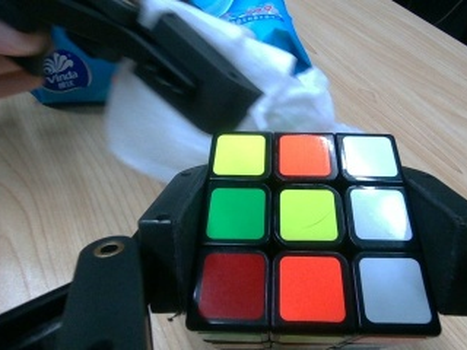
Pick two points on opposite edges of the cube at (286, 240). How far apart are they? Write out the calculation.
True size ≈ 4.9 cm
Edges: (200, 240), (418, 240)
Apparent size = 418 - 200 = 218 px
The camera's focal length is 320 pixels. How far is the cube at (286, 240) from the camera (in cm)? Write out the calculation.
Depth = focal length * true size / apparent size = 320 * 4.9 / 218 = 7.2 cm
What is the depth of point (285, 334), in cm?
6.1
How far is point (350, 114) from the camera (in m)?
0.267
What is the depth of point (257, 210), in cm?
7.4
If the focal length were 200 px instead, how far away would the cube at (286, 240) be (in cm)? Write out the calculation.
Depth = focal length * true size / apparent size = 200 * 4.9 / 218 = 4.5 cm
